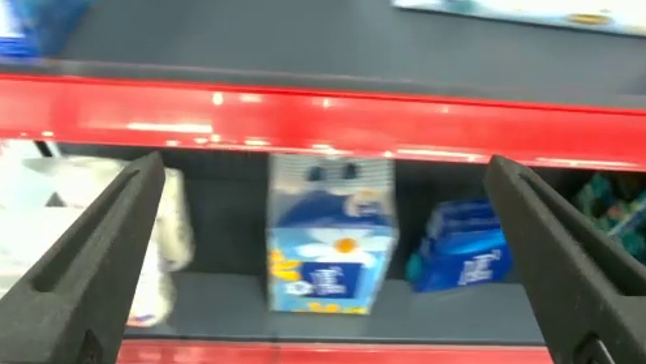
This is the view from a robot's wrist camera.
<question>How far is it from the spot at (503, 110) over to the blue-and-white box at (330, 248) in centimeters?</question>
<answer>26.3 cm</answer>
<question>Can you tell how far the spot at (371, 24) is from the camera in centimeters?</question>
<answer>32.0 cm</answer>
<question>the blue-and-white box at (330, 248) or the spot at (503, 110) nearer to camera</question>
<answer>the spot at (503, 110)</answer>
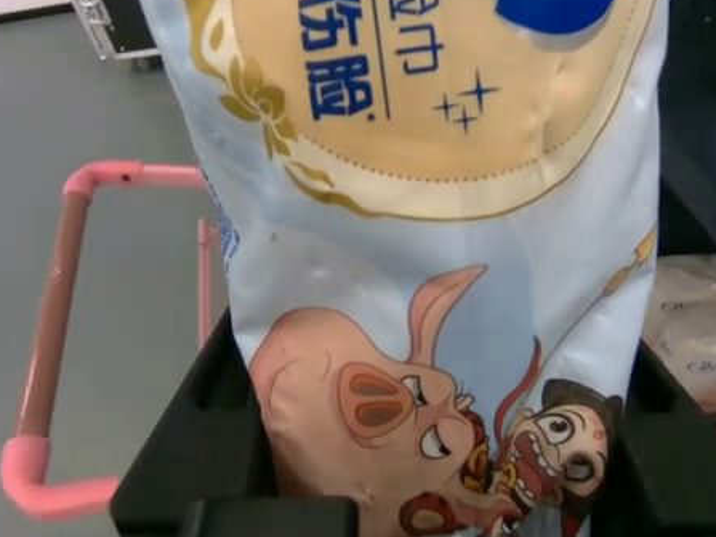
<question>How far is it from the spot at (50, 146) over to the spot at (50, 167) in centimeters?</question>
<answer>14.0 cm</answer>
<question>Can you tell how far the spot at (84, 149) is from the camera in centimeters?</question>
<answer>218.7 cm</answer>
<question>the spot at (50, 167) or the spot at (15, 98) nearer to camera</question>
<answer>the spot at (50, 167)</answer>
